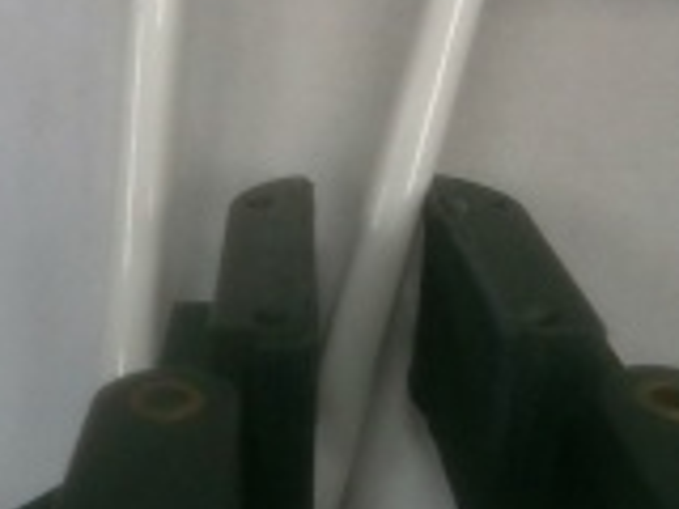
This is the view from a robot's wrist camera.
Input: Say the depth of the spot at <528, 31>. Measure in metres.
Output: about 0.112 metres
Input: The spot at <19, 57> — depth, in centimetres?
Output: about 11.3 centimetres
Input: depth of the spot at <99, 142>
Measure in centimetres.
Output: about 11.3 centimetres
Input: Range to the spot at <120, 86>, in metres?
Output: about 0.113 metres
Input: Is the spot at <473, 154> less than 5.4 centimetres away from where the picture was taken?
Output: no
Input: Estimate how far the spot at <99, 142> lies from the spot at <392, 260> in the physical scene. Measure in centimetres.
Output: about 4.4 centimetres
